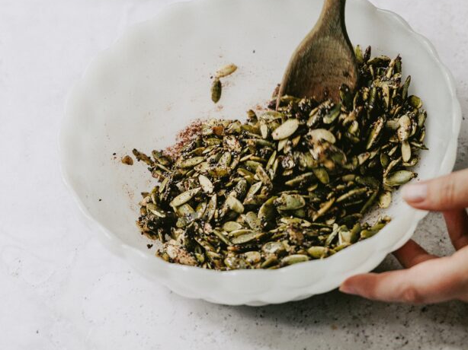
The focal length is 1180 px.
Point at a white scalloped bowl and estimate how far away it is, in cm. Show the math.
Location: (182, 94)
Edge pixels: (60, 150), (453, 87)
Span in the image = √((453 - 60)² + (150 - 87)²) = 398 px
Actual span ≈ 21.5 cm
Depth = focal length · actual span / span in the image = 1180 · 21.5 / 398 = 63.7 cm
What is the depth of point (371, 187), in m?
0.594
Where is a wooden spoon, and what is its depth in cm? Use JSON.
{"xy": [331, 31], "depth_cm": 61.7}
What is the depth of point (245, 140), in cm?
61.2
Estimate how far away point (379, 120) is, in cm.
60.9
